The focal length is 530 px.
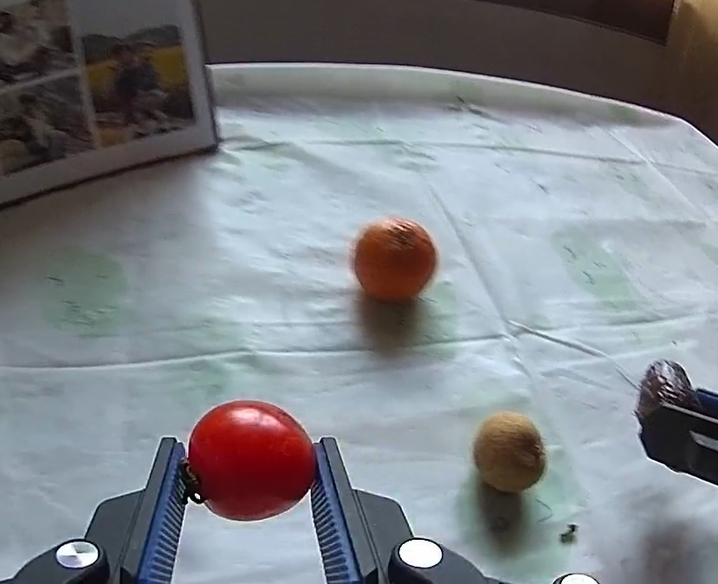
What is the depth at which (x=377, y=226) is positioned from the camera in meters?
0.238

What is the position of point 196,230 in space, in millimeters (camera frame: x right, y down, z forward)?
(-84, -33, 269)

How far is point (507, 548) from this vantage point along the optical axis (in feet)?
0.526

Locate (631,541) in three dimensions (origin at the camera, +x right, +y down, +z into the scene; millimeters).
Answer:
(107, 88, 165)

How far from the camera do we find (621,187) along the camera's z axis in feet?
1.250

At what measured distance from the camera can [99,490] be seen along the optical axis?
153 mm

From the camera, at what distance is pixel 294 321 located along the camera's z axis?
0.749ft

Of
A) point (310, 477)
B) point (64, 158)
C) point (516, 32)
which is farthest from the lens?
point (516, 32)

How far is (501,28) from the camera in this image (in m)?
0.706

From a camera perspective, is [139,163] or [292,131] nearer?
[139,163]

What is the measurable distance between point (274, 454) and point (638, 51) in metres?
0.955

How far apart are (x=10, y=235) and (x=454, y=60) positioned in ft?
2.139

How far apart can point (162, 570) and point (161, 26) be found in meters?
0.319

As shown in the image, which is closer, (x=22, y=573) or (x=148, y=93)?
(x=22, y=573)

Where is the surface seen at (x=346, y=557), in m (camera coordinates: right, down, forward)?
(-0.001, 0.043, 0.079)

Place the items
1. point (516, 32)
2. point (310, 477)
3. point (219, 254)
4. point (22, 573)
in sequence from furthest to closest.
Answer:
point (516, 32), point (219, 254), point (310, 477), point (22, 573)

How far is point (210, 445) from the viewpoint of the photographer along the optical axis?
4.02 inches

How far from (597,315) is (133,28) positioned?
315mm

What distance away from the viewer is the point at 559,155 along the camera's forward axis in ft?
1.325

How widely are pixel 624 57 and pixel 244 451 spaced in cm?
93.3

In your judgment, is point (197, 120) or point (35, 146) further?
point (197, 120)

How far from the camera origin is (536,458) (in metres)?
0.166

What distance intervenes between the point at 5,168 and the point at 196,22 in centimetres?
15.5
